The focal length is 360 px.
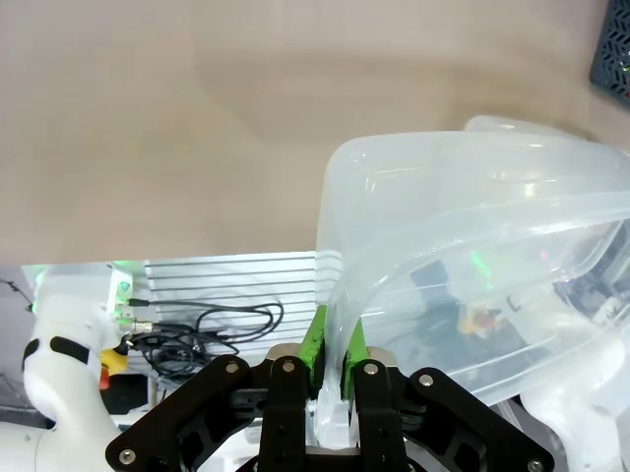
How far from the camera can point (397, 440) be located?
3.11 inches

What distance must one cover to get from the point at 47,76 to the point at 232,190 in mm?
205

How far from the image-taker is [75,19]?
0.193 metres

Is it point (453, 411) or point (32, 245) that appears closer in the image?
point (453, 411)

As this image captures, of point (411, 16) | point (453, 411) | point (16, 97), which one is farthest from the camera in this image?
point (411, 16)

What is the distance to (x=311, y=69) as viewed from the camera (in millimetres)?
302

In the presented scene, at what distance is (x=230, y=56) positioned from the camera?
26.7 cm

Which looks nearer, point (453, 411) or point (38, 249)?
point (453, 411)

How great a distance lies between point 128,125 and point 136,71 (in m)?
0.047

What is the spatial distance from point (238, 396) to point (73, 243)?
0.939 ft

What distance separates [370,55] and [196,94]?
168 millimetres

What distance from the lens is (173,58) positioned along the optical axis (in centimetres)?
24.9

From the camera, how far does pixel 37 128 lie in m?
0.226

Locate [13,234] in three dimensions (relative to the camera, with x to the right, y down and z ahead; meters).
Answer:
(-0.281, -0.009, 0.259)

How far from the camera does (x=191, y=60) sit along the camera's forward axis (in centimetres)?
25.6

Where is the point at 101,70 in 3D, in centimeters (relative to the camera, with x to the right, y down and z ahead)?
(-16.3, -13.8, 22.8)

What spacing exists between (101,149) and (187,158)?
7.8 cm

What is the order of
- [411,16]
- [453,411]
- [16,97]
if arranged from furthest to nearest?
[411,16]
[16,97]
[453,411]

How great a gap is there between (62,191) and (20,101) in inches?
3.62

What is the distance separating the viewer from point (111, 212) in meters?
0.298

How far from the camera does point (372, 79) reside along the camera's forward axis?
32.4 cm

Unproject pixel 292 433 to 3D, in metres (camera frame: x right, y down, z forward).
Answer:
(-0.004, 0.048, 0.081)

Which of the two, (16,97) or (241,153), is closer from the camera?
(16,97)
